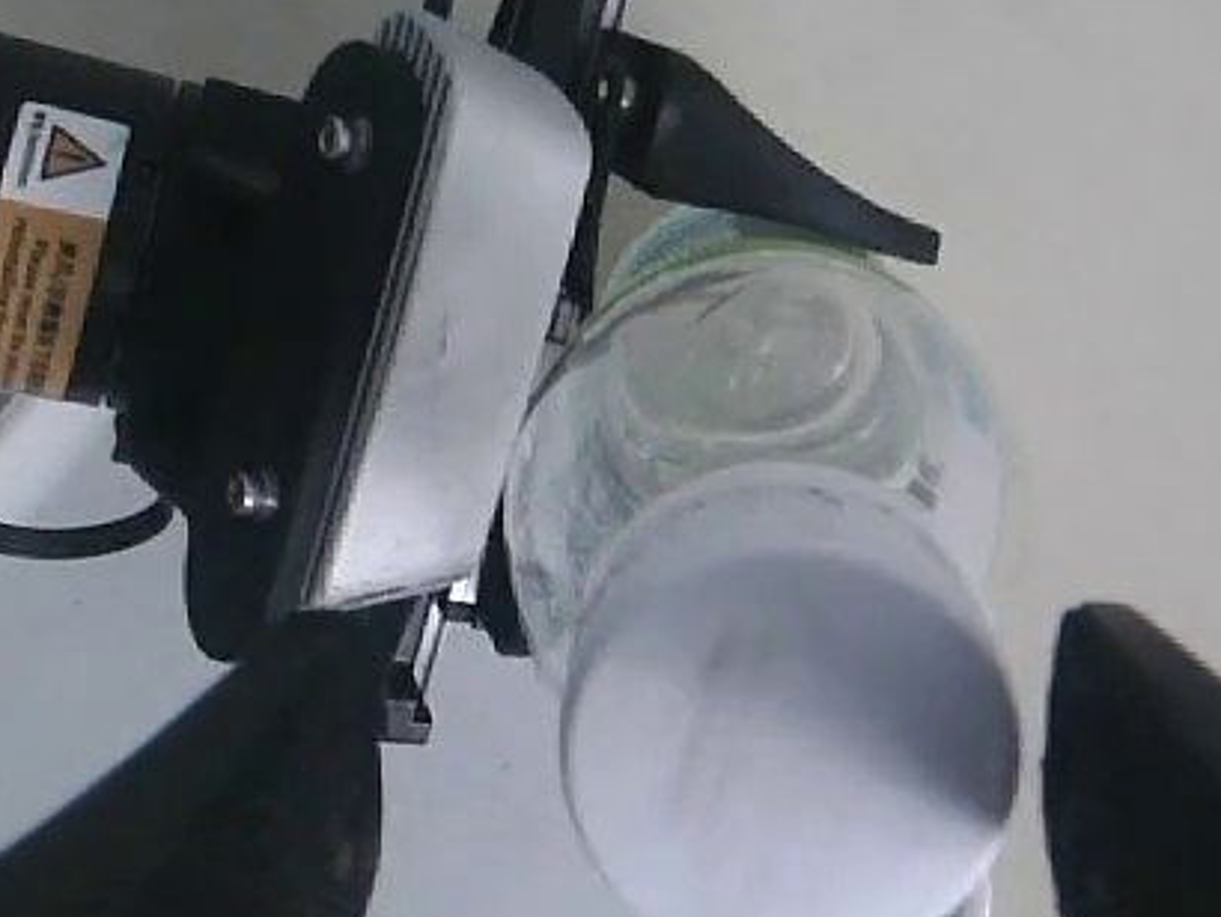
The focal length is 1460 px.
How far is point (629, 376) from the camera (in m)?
0.18
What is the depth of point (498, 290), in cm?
17.8
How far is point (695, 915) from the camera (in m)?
0.12
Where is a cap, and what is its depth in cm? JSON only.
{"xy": [796, 739], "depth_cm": 12.1}
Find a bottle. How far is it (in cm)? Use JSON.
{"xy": [760, 471], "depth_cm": 13.5}
